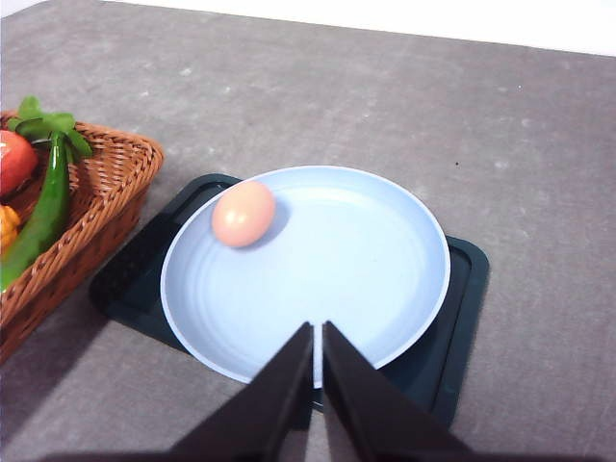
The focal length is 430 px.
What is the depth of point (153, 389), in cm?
27.4
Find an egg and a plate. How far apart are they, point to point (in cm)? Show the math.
Egg: at (243, 216), depth ≈ 32.1 cm
Plate: at (351, 254), depth ≈ 33.1 cm
Offset in the image plane ≈ 8.6 cm
Depth offset = 33.1 − 32.1 = 1.0 cm
Total distance = √(offset in the image plane² + depth offset²) = √(8.6² + 1.0²) = 8.7 cm
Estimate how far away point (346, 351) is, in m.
0.10
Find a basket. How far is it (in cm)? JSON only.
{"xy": [94, 216], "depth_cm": 29.2}
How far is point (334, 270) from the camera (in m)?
0.32
